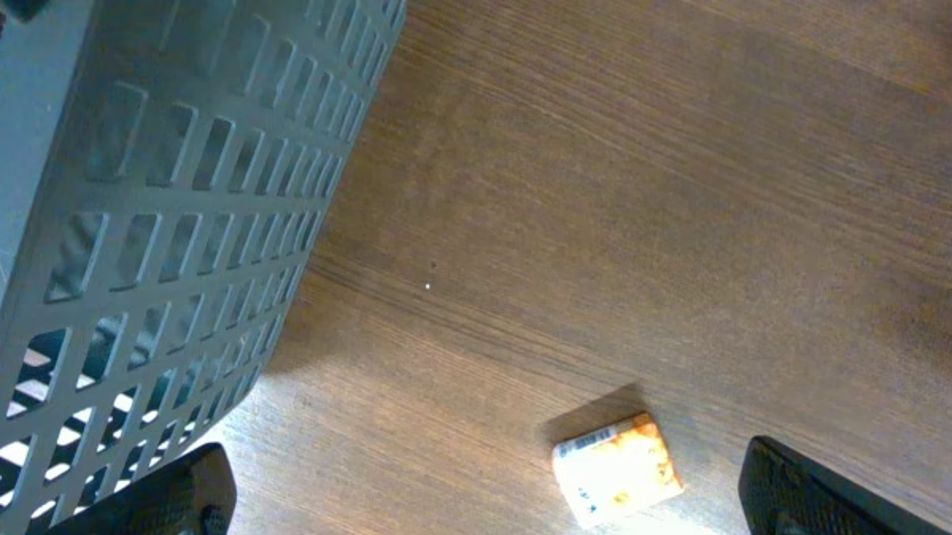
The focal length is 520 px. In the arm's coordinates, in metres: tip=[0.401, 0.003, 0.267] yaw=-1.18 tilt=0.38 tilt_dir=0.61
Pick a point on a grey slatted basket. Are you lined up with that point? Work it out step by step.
Grey slatted basket: at (174, 108)
Going straight down, the gripper lands at: (522, 303)
Error right in the image ≈ -0.099 m
Error up in the image ≈ 0.081 m
Image right, in the arm's axes = (cos(yaw), sin(yaw)) = (cos(-1.18), sin(-1.18)) = (0.381, -0.925)
Image up, in the arm's axes = (-sin(yaw), cos(yaw)) = (0.925, 0.381)
Move = error right * image right + error up * image up = -0.099 * (0.381, -0.925) + 0.081 * (0.925, 0.381) = (0.037, 0.122) m
New position = tip + move = (0.401, 0.003) + (0.037, 0.122) = (0.438, 0.125) m
Length of the move = sqrt(0.037^2 + 0.122^2) = 0.127 m
Lined up (within 0.02 m)? 0.127 >= 0.02, so no
